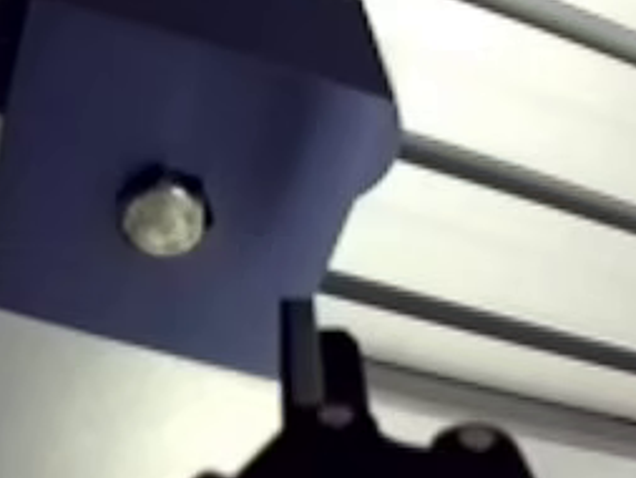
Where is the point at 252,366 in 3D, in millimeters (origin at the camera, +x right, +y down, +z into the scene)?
(-15, 30, 224)

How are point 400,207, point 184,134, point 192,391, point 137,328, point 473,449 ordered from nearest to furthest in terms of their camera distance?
point 473,449 → point 184,134 → point 137,328 → point 400,207 → point 192,391

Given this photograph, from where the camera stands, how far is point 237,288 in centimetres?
21.2

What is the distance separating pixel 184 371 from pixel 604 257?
0.137 metres

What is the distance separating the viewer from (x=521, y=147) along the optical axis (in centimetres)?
27.5

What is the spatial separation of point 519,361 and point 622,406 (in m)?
0.048

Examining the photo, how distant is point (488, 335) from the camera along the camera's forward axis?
1.024ft

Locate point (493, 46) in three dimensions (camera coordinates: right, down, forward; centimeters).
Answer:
(4.9, -5.3, 25.9)

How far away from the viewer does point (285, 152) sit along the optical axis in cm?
19.6

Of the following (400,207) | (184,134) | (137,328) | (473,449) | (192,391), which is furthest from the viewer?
(192,391)

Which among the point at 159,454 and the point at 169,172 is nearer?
the point at 169,172

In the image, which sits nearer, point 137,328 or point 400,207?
point 137,328

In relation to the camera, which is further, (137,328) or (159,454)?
(159,454)

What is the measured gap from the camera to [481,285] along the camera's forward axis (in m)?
0.299

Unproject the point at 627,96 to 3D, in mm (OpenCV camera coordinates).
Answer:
(90, -41, 269)

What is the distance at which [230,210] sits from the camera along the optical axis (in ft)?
0.664

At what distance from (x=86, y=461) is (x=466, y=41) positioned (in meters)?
0.186

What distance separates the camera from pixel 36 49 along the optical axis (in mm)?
182

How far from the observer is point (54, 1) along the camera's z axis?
17.9 centimetres

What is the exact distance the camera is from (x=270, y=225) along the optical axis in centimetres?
20.5

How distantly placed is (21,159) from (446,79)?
0.403 feet

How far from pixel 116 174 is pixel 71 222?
1.5cm

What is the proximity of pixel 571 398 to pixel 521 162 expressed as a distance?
0.319 ft
